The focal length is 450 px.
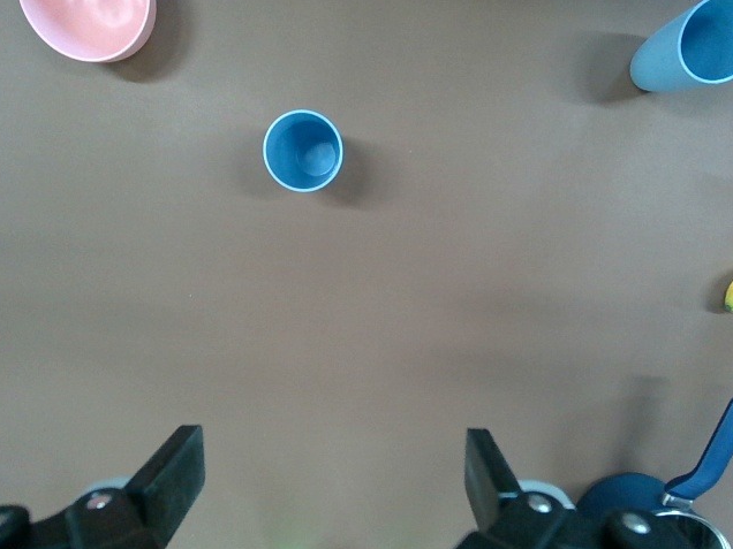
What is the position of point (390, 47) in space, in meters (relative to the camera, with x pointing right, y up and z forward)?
(0.027, 0.263, 0.515)

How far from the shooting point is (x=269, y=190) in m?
0.553

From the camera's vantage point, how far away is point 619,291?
0.575m

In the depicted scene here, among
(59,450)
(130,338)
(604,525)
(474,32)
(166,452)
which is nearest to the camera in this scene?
(604,525)

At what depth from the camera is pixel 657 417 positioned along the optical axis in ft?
2.015

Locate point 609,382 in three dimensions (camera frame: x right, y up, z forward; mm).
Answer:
(332, -148, 603)

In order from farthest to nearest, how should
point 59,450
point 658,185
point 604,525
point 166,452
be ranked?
point 59,450 → point 658,185 → point 166,452 → point 604,525

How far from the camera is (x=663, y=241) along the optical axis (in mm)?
560

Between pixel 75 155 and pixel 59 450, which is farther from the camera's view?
pixel 59 450

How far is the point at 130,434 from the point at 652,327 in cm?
73.5

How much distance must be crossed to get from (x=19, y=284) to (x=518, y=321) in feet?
2.163

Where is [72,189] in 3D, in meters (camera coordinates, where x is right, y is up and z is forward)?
(-0.369, 0.107, 0.555)

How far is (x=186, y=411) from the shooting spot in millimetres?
622

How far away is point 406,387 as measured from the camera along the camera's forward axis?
60.9 centimetres

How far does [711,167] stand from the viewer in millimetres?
539

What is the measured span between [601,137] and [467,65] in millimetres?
184

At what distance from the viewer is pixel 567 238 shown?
56.1 cm

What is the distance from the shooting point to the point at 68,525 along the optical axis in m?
0.098

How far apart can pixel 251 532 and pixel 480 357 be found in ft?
1.423

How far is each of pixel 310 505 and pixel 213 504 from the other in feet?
0.472

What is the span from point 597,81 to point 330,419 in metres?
0.548

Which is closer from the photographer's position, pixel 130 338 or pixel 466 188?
pixel 466 188

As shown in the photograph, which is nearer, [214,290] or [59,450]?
[214,290]
